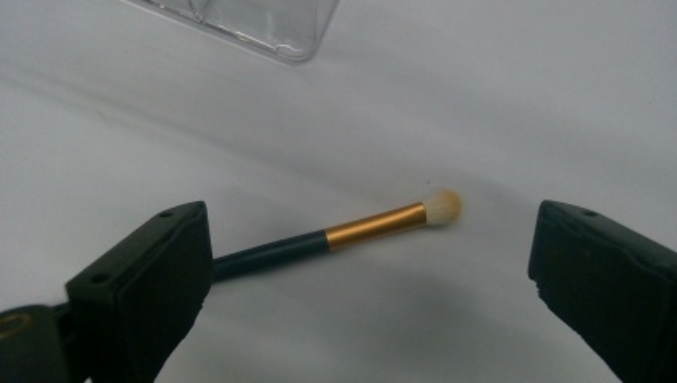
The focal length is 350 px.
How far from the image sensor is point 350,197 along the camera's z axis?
12.3 centimetres

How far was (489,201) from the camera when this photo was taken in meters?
0.128

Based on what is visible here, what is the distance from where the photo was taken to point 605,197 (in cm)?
13.3

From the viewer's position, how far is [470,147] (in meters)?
0.131

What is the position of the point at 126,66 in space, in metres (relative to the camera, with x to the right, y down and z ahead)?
(-0.076, -0.045, 0.124)

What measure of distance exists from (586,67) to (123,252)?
0.173 m

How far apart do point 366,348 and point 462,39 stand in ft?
0.402

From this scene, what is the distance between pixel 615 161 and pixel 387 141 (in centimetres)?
9.2

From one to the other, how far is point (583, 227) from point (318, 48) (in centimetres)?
10.4

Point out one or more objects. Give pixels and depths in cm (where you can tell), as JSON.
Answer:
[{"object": "clear box", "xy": [240, 24]}, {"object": "loose brush", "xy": [334, 236], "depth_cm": 11.4}]

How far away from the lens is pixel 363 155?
4.98 inches

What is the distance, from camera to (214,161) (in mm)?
121

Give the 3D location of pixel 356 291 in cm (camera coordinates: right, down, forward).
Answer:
(0.6, 3.4, 11.8)

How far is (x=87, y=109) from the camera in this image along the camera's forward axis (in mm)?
120

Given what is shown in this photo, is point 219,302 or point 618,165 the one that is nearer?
point 219,302

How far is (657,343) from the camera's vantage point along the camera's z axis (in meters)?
0.057

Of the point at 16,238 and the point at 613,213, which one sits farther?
the point at 613,213
